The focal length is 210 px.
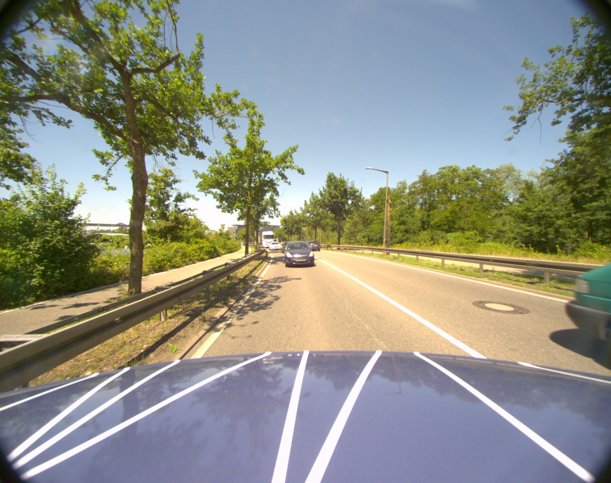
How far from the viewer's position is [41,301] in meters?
5.09

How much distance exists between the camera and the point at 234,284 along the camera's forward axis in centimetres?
767

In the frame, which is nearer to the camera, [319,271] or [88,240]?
[88,240]

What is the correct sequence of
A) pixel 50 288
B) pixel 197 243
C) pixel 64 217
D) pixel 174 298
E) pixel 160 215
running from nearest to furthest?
pixel 174 298 → pixel 50 288 → pixel 64 217 → pixel 160 215 → pixel 197 243

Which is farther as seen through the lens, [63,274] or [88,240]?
[88,240]

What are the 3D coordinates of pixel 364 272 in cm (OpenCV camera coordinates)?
(281, 138, 1045)

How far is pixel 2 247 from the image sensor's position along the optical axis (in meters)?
4.96

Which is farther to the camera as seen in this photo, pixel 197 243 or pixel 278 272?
pixel 197 243

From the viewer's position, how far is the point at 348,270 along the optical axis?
11109 millimetres

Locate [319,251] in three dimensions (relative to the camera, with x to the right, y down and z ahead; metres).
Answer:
(1.62, 1.05, 27.53)

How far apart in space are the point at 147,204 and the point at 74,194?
33.3 ft

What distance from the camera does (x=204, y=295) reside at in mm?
4757

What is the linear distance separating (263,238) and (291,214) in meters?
9.00

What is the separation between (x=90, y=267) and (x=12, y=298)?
154 centimetres

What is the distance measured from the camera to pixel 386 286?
7404mm

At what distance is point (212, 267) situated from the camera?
12.7 metres

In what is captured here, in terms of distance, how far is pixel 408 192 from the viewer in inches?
1484

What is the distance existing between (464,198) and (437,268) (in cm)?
2179

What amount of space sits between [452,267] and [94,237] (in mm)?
14771

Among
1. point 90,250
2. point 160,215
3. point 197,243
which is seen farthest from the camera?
point 197,243

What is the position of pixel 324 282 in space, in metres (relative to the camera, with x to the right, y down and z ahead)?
(0.70, 1.49, 8.34)

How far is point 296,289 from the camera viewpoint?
7.24 metres

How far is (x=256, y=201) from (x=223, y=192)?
7.25 feet
